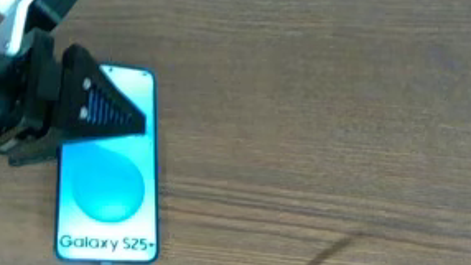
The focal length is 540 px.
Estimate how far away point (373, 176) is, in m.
0.398
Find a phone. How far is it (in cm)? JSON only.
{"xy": [106, 226], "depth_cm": 37.8}
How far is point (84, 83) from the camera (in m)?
0.344
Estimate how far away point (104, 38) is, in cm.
48.0
